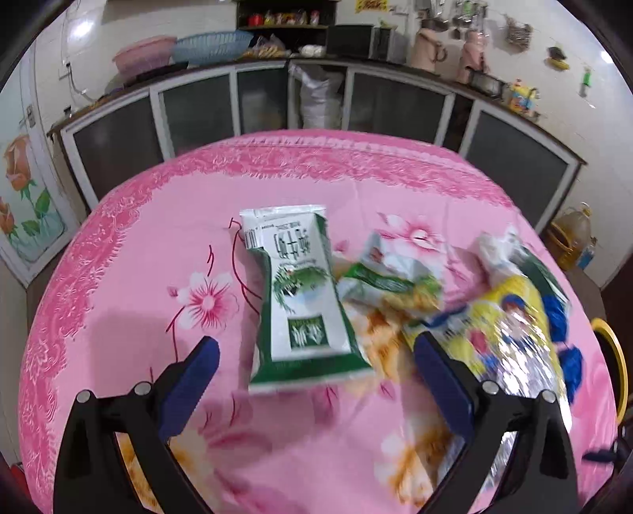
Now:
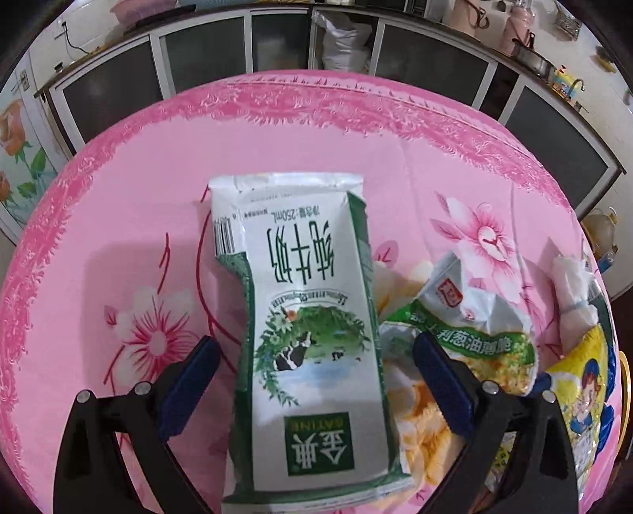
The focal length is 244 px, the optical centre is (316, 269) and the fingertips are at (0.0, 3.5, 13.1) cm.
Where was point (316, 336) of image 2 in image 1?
[302, 281]
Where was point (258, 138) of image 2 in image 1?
[260, 188]
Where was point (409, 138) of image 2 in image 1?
[362, 179]
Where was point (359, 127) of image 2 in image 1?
[327, 176]
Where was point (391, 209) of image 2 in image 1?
[345, 223]
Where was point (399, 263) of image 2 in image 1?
[350, 251]
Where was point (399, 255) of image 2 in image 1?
[350, 247]
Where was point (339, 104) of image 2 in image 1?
[313, 160]
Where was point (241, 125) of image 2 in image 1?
[246, 179]
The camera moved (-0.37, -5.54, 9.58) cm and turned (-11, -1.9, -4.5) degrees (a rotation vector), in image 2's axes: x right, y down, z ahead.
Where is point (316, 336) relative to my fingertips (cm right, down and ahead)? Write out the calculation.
Match in image 1: (302, 281)
Lens distortion: small
With the camera's turn undone = (302, 281) rotated by (11, 1.9, 4.5) degrees = (311, 233)
Shift in y = 233 − 336 = -103 px
Pixels from centre = 233 − 269 = -36 px
Depth = (focal length × move down − pixels from centre × move ahead) / shift = (244 × (-5.54) − (-36) × 9.58) / (-103) = (-1351.76 − (-344.88)) / (-103) = -1006.88 / (-103) = 9.8 cm
Right of the camera = (x − centre x) × depth / focal length = (316 − 316) × 9.8 / 244 = 0.0 cm
Down from the camera = (y − centre y) × depth / focal length = (336 − 269) × 9.8 / 244 = 2.7 cm
From the fingertips = (right, down, depth) − fingertips = (0.0, 2.7, 9.8) − (0.0, 3.5, 13.1) = (0.0, -0.8, -3.3) cm
Between the fingers? maybe
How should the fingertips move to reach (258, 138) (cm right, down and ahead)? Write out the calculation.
Match in image 1: (260, 188)
Lens distortion: too large to triangulate
Depth ≈ 19.2 cm
Right of the camera ≈ -5.2 cm
Down from the camera ≈ -11.8 cm
From the fingertips = (right, down, depth) − fingertips = (-5.2, -11.8, 19.2) − (0.0, 3.5, 13.1) = (-5.2, -15.3, 6.1) cm
Between the fingers? no
